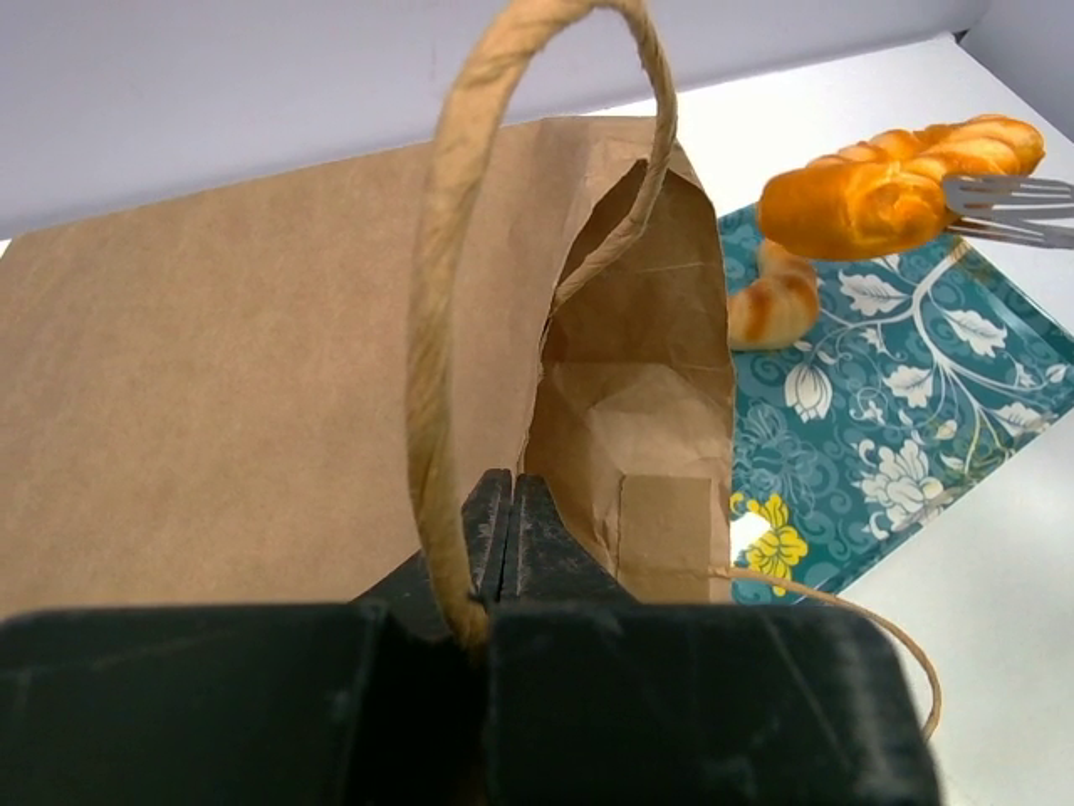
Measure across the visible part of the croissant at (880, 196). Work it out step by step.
Actual size ≈ 16.0 cm
Edges: (773, 239), (1041, 134)
Size in the image = √((1041 − 773)² + (239 − 134)²) = 288 px
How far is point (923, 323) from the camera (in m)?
0.508
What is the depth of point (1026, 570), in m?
0.418
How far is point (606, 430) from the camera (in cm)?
29.3
